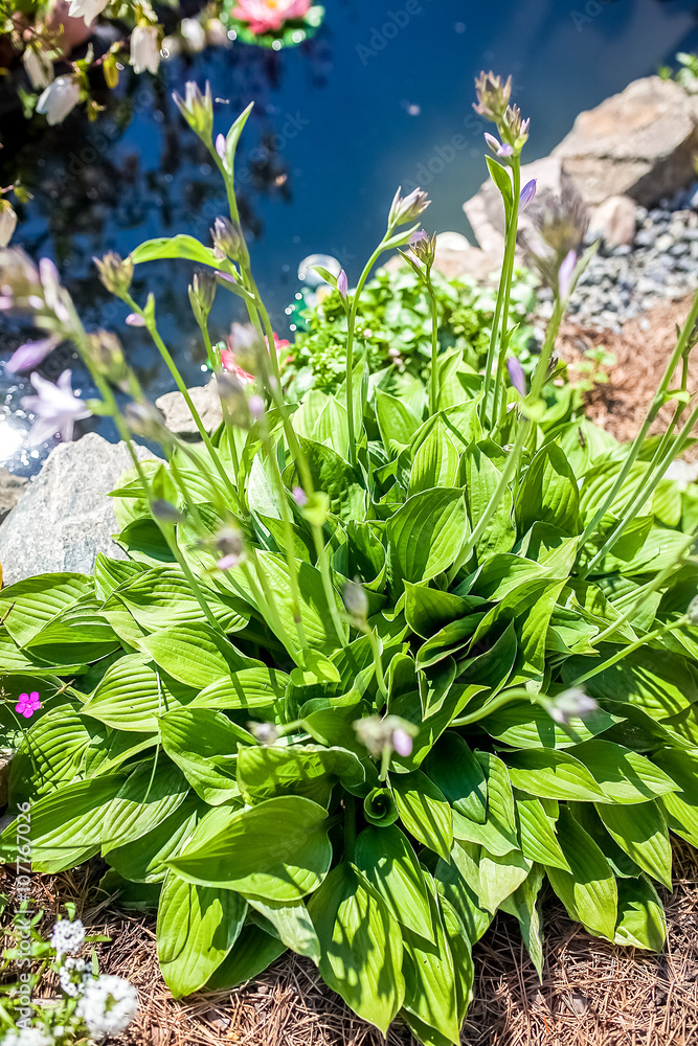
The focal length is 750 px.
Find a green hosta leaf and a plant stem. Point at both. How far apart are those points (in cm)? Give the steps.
Green hosta leaf: at (359, 946), depth ≈ 63.4 cm
Plant stem: at (494, 500), depth ≈ 60.7 cm
Offset across the image ≈ 39.0 cm
Depth offset = 63.4 − 60.7 = 2.7 cm
Distance = √(offset across the image² + depth offset²) = √(39.0² + 2.7²) = 39.1 cm
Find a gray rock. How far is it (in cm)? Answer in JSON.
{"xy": [184, 414], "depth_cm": 129.5}
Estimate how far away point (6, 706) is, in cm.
78.8
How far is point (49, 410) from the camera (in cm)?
46.9
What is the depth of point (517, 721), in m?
0.697
